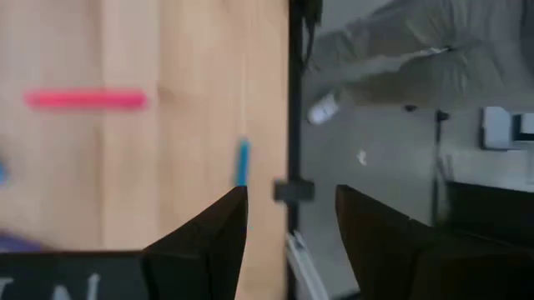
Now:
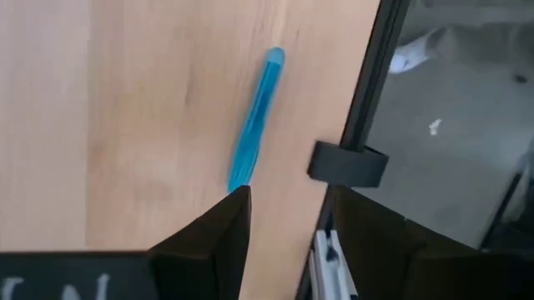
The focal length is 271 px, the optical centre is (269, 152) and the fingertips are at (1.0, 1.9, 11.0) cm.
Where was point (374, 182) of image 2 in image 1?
[310, 197]
